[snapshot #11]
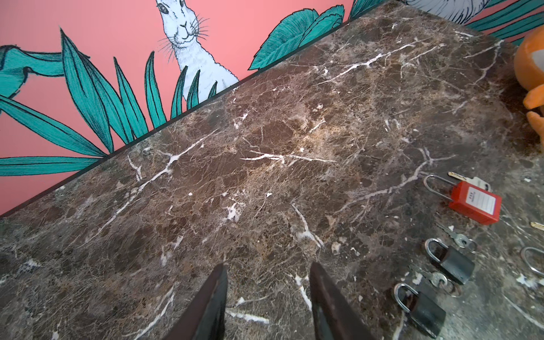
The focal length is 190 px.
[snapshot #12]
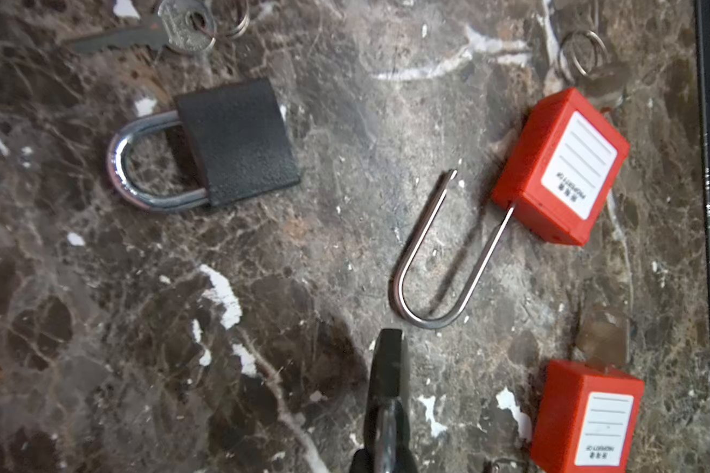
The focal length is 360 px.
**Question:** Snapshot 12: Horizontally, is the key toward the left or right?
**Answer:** left

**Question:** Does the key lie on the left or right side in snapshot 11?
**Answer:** right

